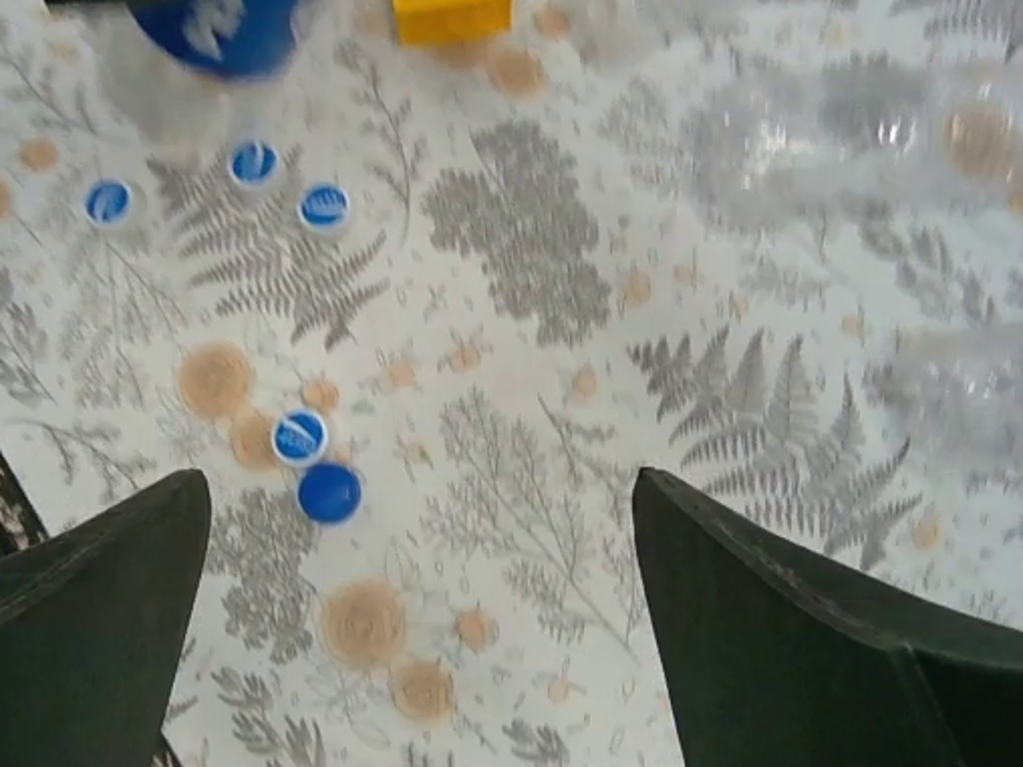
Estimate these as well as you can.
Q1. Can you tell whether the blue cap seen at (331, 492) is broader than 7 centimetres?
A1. No.

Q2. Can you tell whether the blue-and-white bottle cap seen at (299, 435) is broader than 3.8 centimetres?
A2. No.

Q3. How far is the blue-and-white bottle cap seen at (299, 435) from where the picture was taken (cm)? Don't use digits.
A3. Thirty-nine centimetres.

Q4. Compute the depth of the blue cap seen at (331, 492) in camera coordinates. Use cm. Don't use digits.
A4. Thirty-nine centimetres.

